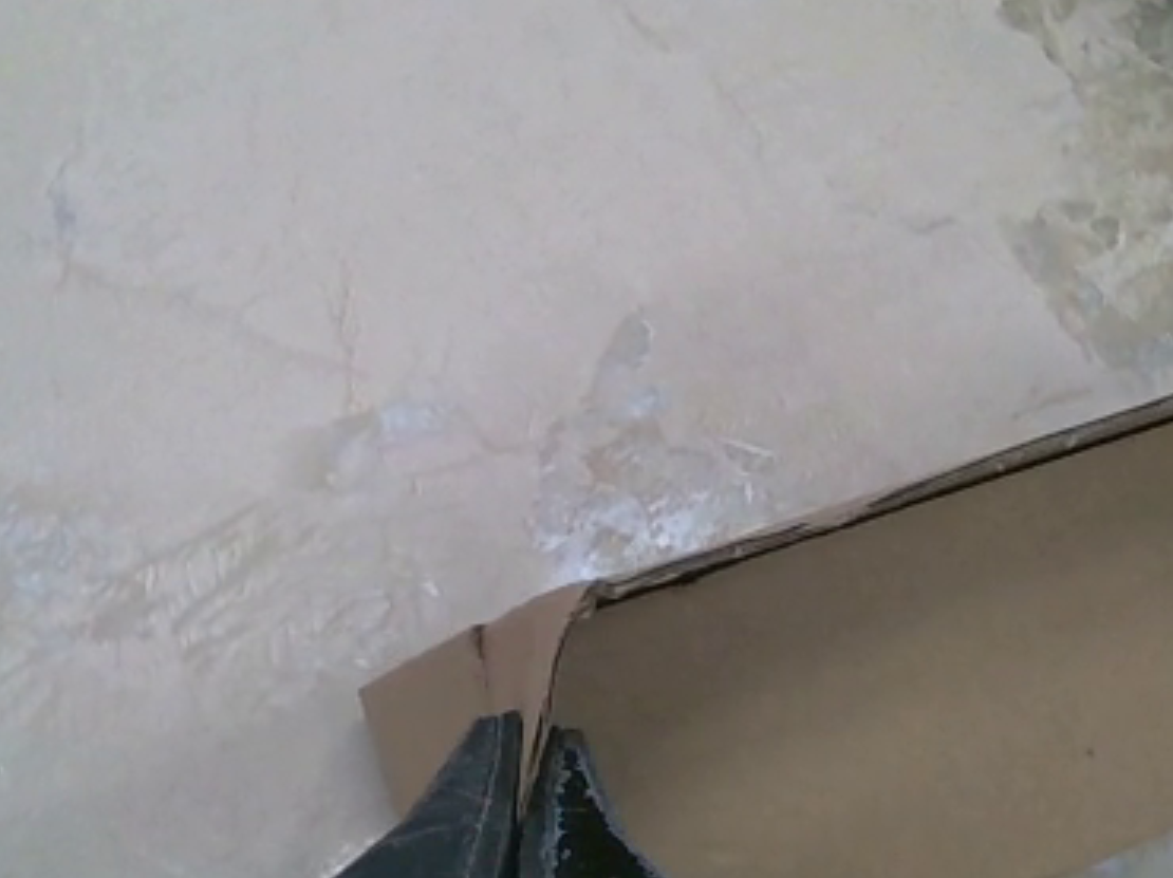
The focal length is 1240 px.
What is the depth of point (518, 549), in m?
0.38
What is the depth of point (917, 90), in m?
0.48
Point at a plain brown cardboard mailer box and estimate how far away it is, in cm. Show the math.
Position in the image: (870, 717)
Endpoints: (969, 466), (1095, 862)
Size in pixels = √((1095 − 969)² + (862 − 466)²) = 416 px
Actual size ≈ 6.4 cm
Depth = focal length × actual size ÷ size in pixels = 1240 × 6.4 ÷ 416 = 19.1 cm
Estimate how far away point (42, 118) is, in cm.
41.2
